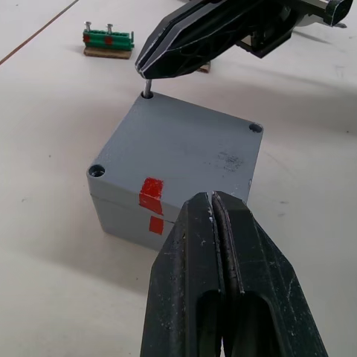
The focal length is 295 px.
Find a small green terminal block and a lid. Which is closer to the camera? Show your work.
Small green terminal block: at (106, 41), depth ≈ 27.7 cm
Lid: at (193, 151), depth ≈ 15.1 cm
Compare the depths: 15.1 < 27.7
Closer: lid
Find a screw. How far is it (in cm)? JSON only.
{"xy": [146, 93], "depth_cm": 17.3}
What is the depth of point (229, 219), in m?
0.074
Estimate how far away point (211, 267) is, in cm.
6.3
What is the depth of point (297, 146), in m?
0.241
